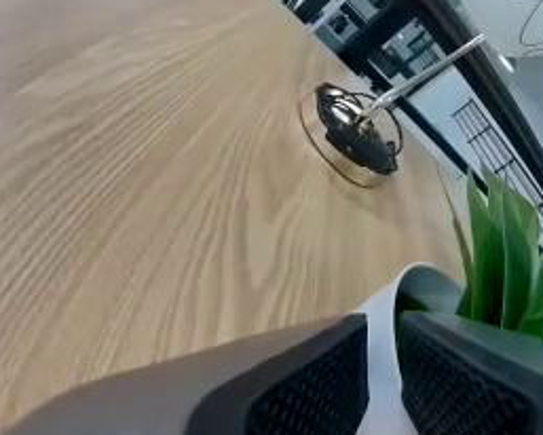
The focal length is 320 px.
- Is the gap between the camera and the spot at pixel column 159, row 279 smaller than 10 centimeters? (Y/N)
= N.
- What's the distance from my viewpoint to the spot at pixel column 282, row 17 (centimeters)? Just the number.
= 50.6
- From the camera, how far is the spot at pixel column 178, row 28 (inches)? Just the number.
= 11.3
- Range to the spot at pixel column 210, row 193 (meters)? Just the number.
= 0.218
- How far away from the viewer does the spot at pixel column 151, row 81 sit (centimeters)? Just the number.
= 23.2
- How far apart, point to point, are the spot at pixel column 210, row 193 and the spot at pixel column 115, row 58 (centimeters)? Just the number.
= 12.3
